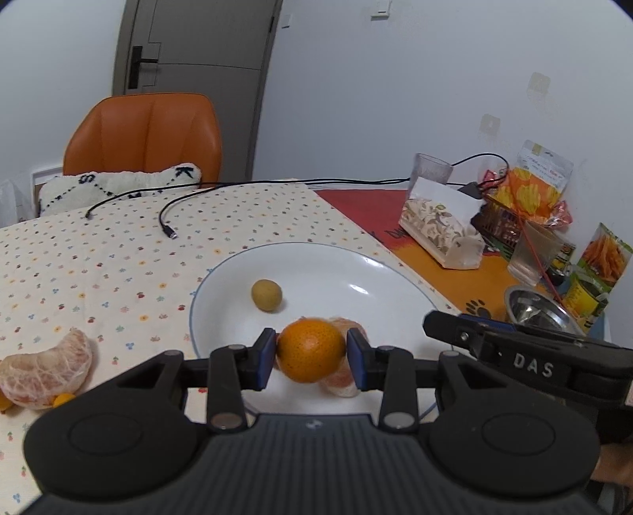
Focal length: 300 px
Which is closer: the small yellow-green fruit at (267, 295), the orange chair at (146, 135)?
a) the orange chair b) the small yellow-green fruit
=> b
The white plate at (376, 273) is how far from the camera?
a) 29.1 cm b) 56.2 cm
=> a
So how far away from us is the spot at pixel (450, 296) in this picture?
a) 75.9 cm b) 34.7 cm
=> b
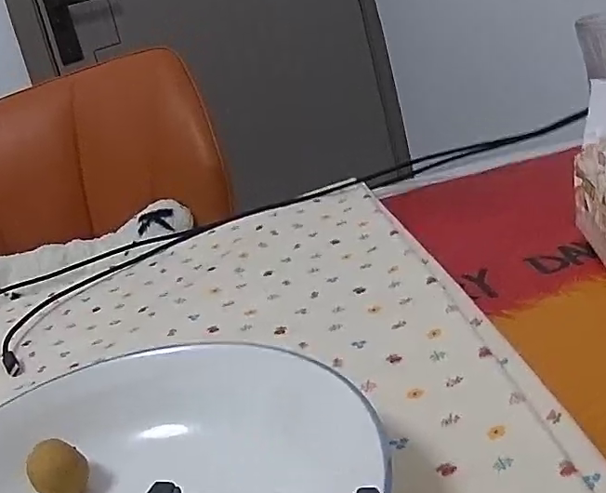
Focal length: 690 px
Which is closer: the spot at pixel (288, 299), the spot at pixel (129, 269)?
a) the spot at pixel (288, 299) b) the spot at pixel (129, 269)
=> a
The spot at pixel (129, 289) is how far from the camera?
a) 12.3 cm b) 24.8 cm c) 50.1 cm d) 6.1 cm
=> c
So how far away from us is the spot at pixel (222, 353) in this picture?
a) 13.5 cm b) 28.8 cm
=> b
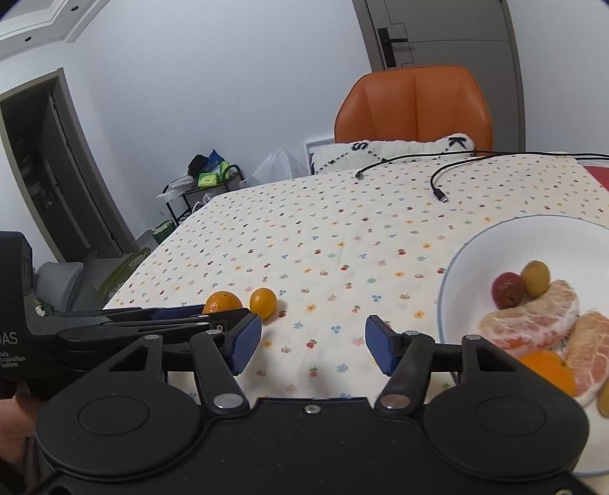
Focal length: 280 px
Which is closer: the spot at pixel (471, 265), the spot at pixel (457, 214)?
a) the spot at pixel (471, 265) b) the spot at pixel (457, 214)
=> a
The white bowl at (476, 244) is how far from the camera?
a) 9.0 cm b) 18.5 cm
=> b
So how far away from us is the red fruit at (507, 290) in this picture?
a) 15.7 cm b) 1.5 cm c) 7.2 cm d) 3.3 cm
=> a
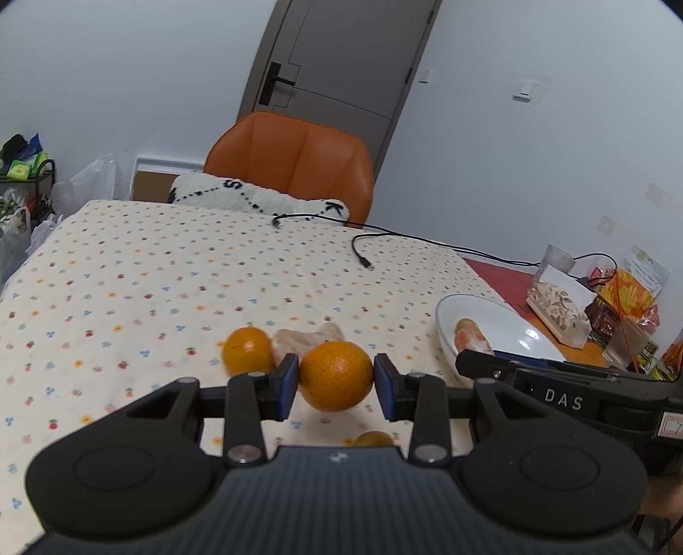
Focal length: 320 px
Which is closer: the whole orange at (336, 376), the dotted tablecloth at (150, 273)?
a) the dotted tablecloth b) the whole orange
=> b
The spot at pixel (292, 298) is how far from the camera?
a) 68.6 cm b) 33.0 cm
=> b
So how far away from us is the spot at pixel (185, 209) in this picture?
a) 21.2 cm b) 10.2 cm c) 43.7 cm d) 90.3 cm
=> c
